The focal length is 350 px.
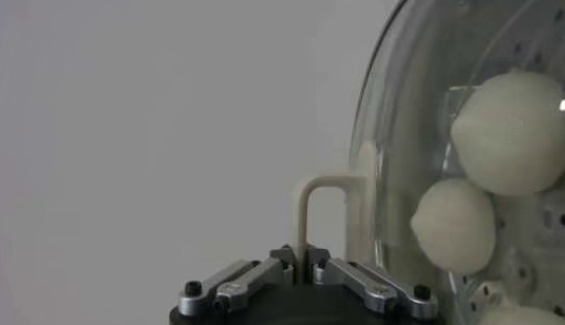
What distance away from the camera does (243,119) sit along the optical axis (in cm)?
50.8

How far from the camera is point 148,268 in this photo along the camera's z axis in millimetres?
499

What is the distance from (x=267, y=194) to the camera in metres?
0.506

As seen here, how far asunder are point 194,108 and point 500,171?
0.411 m

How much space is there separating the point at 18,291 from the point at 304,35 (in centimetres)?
55.7

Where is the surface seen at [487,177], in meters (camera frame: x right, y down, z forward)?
(0.119, 0.009, 0.199)

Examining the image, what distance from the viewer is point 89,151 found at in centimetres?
50.5

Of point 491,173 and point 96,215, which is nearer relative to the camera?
point 491,173

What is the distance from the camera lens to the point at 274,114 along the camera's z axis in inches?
19.99

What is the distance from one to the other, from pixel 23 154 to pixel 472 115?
0.573 meters

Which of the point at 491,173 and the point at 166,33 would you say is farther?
the point at 166,33

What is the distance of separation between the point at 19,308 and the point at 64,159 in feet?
0.736

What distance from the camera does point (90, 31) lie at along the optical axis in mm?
501

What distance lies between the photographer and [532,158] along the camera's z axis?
17.9cm

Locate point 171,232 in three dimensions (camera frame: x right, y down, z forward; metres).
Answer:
(-0.160, 0.101, 0.501)

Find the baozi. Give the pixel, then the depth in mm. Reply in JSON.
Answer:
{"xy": [512, 130], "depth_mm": 180}

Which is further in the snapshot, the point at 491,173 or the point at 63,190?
the point at 63,190

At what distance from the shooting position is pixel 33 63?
50.2 centimetres

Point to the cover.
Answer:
(410, 119)
